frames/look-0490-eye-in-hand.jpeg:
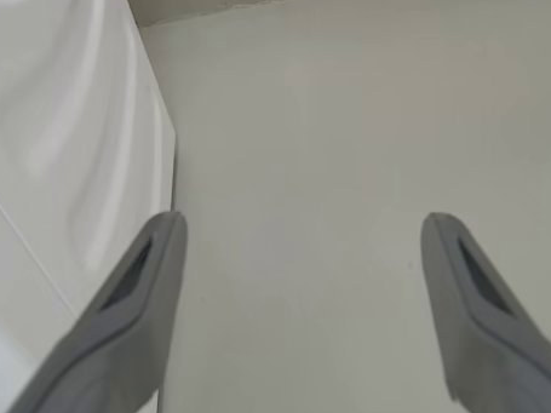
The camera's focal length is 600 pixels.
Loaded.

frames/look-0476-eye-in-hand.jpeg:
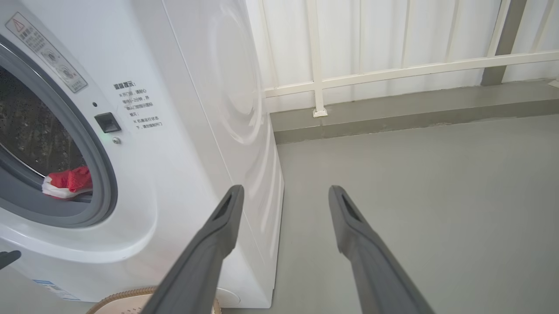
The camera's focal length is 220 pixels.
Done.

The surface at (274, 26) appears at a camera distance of 909 millimetres.
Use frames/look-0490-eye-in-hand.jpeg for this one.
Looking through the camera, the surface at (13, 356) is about 317 millimetres away.
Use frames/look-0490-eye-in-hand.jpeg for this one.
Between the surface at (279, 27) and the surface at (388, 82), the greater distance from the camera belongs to the surface at (279, 27).
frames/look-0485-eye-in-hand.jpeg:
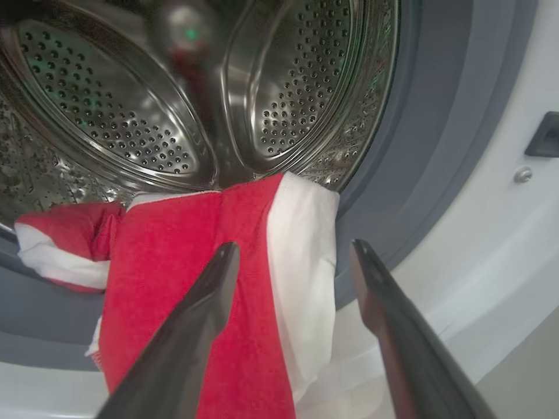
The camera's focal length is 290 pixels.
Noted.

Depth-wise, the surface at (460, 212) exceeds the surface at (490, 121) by 36 millimetres.
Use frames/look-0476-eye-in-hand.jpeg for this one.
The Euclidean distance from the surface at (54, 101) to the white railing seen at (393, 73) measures 1088 millimetres.
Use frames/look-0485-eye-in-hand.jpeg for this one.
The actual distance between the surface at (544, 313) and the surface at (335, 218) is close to 178 millimetres.
